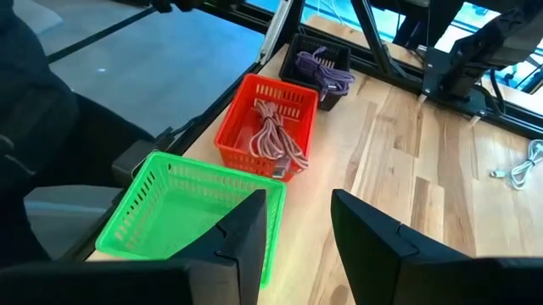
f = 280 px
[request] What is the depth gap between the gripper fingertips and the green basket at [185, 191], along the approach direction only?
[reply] 8.0 in
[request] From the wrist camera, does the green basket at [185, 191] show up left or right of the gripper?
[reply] Left
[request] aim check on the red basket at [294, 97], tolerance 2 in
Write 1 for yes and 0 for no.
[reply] 1
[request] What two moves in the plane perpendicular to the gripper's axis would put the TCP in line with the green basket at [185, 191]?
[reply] Left: 4.8 in / down: 4.2 in
